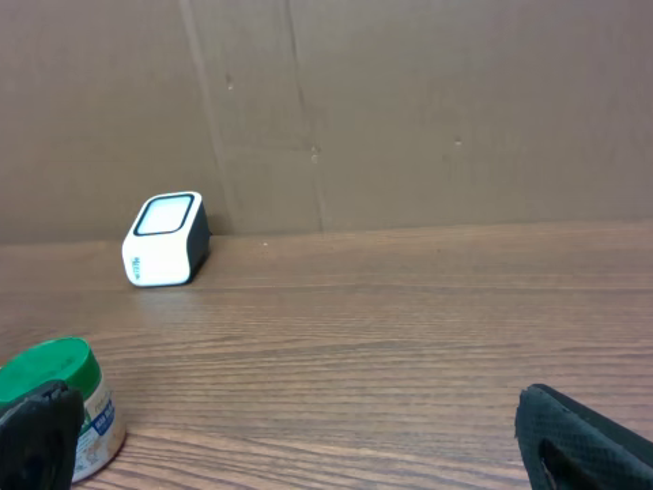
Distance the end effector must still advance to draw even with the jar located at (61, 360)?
Approx. 0.176 metres

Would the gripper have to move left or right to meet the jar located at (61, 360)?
Left

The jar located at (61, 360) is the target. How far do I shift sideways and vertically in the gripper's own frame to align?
0.176 metres left and 0.134 metres down

